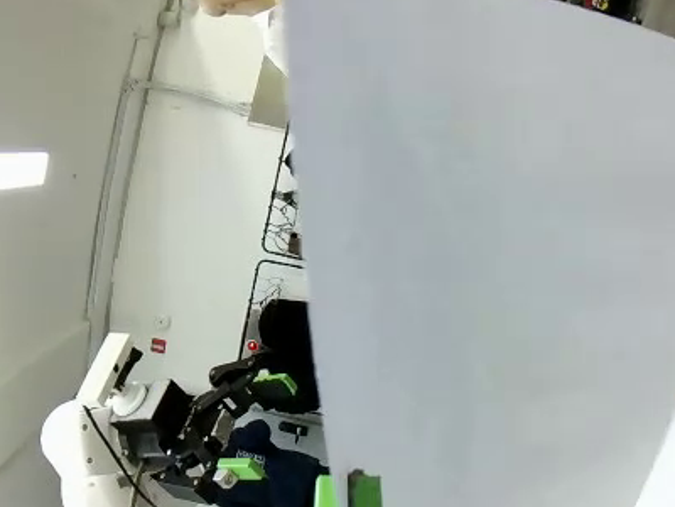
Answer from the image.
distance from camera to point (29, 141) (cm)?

About 295.8 cm.

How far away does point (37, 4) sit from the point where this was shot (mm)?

About 2642 mm.

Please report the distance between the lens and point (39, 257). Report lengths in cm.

About 337.6 cm.

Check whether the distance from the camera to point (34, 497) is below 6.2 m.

Yes.

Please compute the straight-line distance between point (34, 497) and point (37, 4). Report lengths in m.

About 3.129 m.

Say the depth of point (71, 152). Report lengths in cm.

About 350.9 cm.

